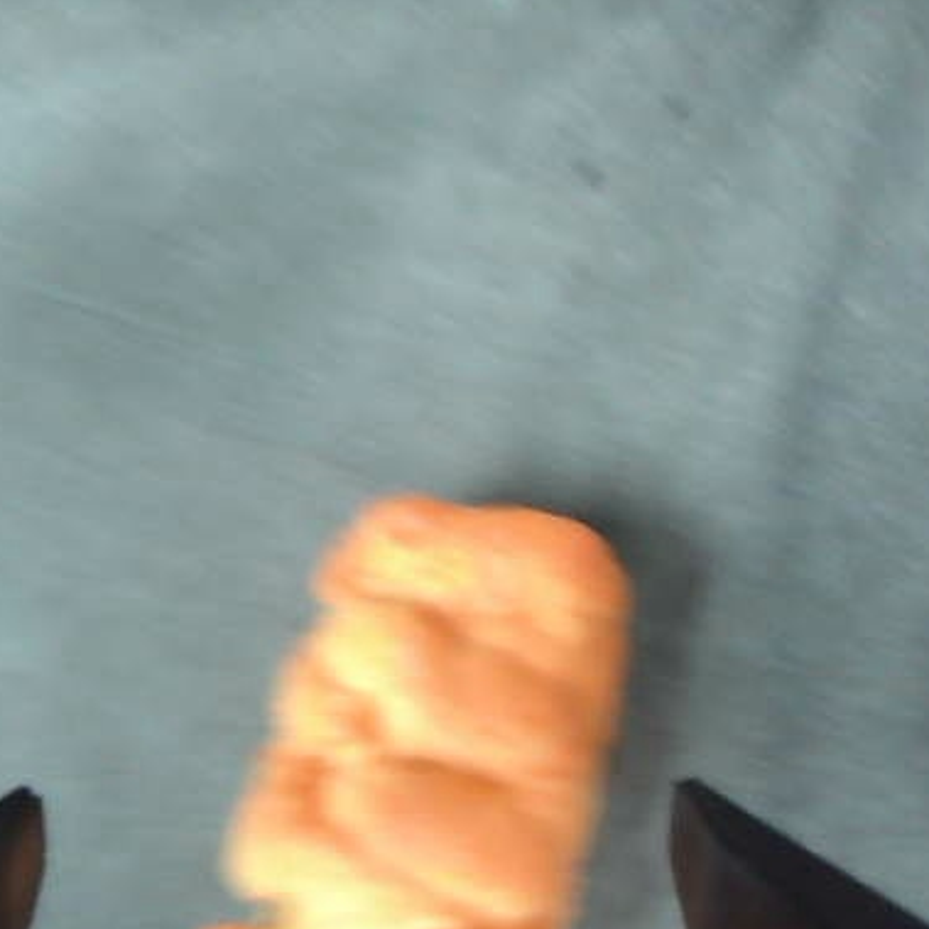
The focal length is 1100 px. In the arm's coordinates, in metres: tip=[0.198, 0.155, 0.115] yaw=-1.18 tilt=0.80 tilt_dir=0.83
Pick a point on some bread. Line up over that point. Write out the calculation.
Bread: at (422, 815)
Going straight down, the gripper lands at: (492, 853)
Offset right in the picture ≈ -0.009 m
Offset up in the picture ≈ 0.006 m
Picture right, in the arm's axes = (cos(yaw), sin(yaw)) = (cos(-1.18), sin(-1.18)) = (0.381, -0.925)
Picture up, in the arm's axes = (-sin(yaw), cos(yaw)) = (0.925, 0.381)
Move = offset right × picture right + offset up × picture up = -0.009 × (0.381, -0.925) + 0.006 × (0.925, 0.381) = (0.002, 0.011) m
Goal = tip + move = (0.198, 0.155) + (0.002, 0.011) = (0.200, 0.166) m
Distance to move = √(0.002² + 0.011²) = 0.011 m
Lined up before the move (within 0.02 m)? 0.011 < 0.02, so yes
